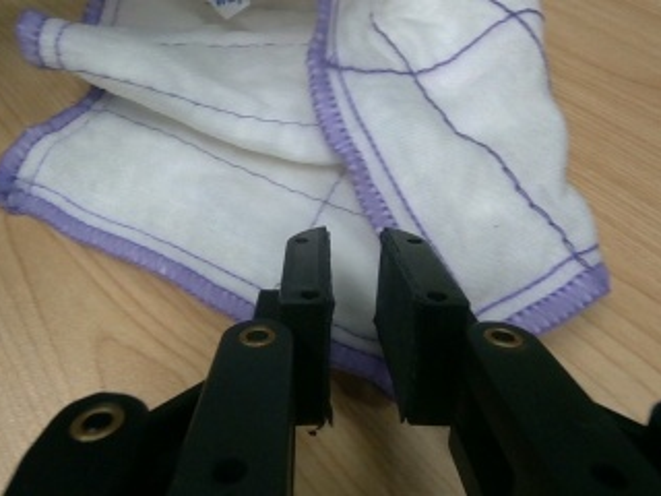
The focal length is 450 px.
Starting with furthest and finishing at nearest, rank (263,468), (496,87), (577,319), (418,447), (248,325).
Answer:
1. (496,87)
2. (577,319)
3. (418,447)
4. (248,325)
5. (263,468)

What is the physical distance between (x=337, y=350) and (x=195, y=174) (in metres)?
0.071

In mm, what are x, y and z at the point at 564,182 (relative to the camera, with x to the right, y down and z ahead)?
(67, -19, 132)

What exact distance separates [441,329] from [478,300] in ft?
0.116

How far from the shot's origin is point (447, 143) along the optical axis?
0.443ft

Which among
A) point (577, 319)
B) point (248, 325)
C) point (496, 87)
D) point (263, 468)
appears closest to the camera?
point (263, 468)

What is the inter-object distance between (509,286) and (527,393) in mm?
62

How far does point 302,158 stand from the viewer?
134 millimetres

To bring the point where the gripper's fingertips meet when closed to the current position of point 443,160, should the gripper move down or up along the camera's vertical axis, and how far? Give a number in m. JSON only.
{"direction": "up", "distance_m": 0.032}

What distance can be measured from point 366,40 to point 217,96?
6.0 cm

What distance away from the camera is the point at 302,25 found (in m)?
0.181

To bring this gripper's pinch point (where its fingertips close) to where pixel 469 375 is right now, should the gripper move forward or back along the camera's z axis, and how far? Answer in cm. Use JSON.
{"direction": "back", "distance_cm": 4.4}

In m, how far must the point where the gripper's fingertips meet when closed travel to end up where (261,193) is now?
0.037

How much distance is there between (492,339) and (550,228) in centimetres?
6.7

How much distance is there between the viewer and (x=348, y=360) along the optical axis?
9.6 cm

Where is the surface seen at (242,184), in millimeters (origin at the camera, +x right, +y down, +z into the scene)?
(-26, -18, 131)

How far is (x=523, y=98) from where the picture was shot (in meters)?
0.147

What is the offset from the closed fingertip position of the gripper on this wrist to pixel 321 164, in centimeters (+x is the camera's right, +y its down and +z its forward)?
(-0.6, -3.1, 2.2)

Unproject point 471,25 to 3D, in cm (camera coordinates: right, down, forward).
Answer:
(5.1, -8.0, 16.3)

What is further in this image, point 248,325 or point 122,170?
point 122,170

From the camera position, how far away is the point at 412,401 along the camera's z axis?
0.077 m

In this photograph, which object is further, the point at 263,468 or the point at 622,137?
the point at 622,137

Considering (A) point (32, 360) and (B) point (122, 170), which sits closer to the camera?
(A) point (32, 360)

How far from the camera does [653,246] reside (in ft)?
0.469

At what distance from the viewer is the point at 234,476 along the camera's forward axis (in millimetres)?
49

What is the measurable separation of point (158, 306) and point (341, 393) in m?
0.056

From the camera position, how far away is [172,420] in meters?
0.064
